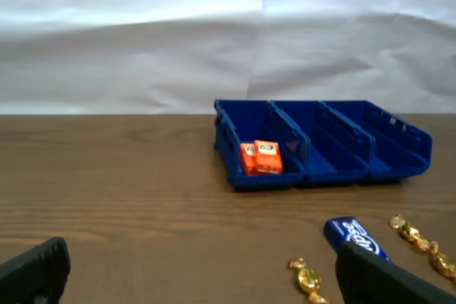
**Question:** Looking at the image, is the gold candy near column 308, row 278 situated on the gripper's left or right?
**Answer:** I'd say right.

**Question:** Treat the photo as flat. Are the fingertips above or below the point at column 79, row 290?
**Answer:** The fingertips appear above the point at column 79, row 290 in the photo.

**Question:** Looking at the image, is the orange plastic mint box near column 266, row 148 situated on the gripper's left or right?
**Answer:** I'd say right.

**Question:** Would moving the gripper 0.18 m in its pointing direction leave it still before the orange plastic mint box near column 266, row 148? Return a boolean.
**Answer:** true

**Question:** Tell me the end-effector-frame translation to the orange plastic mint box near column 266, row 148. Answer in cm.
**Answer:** It's 8.2 cm right, 9.8 cm down and 30.1 cm forward.

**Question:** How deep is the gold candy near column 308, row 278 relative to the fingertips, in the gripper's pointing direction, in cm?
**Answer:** 12.1 cm or so.

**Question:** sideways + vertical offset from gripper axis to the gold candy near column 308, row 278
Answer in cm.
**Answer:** The in-plane displacement from the gripper axis to the gold candy near column 308, row 278 amounts to 10.0 cm right and 15.1 cm down.

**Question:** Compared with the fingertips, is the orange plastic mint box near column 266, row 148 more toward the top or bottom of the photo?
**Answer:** The orange plastic mint box near column 266, row 148 is closer to the top edge than the fingertips.

